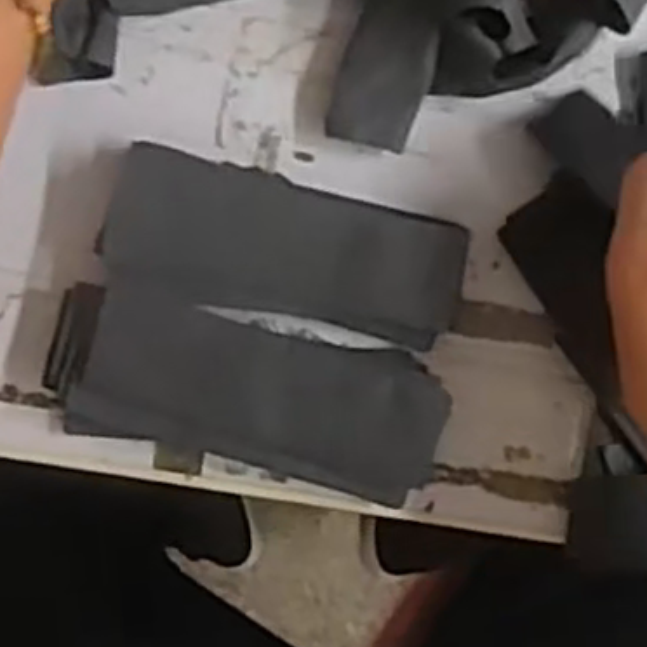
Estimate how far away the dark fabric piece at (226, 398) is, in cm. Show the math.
Edges: (52, 347), (441, 440)
Actual span: about 17.0 cm
Span in pixels = sqrt((441 - 52)^2 + (440 - 347)^2) = 400 px
Focal length: about 1180 px
Depth = focal length * actual span / span in pixels = 1180 * 17.0 / 400 = 50.1 cm
